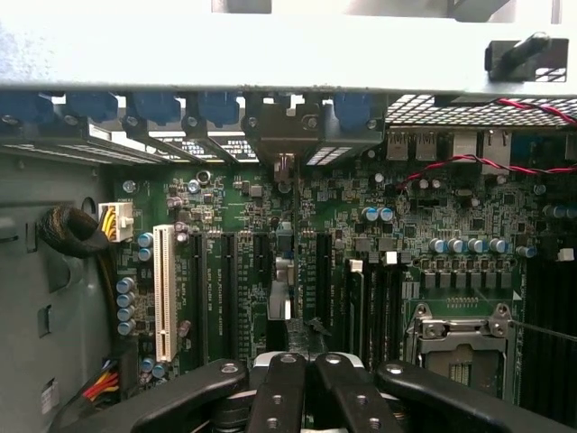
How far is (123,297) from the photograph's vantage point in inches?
8.93

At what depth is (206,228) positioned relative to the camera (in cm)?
23.2

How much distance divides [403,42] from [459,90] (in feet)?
0.056

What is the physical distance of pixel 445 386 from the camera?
0.287 ft

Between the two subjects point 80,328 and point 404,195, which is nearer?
point 80,328

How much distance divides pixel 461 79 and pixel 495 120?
0.411ft

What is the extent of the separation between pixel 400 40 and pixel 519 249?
0.213 m

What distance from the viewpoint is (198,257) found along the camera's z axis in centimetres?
22.9

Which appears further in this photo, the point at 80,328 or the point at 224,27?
the point at 80,328

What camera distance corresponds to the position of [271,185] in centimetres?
23.2

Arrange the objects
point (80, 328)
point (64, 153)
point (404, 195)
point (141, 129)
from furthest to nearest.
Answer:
point (404, 195)
point (80, 328)
point (64, 153)
point (141, 129)

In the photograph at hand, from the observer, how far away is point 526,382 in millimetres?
244

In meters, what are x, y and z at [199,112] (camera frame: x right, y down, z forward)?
(-0.027, -0.034, 0.110)

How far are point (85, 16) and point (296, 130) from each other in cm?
6.4

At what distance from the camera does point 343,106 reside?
11.0 centimetres

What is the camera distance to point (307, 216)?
0.233m

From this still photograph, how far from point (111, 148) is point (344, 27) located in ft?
0.371

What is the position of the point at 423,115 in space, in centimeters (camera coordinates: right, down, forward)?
(6.8, -5.2, 17.6)

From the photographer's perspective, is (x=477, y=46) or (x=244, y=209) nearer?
(x=477, y=46)

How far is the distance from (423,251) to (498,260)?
52 millimetres

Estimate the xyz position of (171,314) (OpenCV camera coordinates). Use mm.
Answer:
(-74, 60, 226)

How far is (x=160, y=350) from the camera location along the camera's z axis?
223 millimetres

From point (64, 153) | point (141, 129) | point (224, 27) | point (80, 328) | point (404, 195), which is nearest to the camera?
point (224, 27)
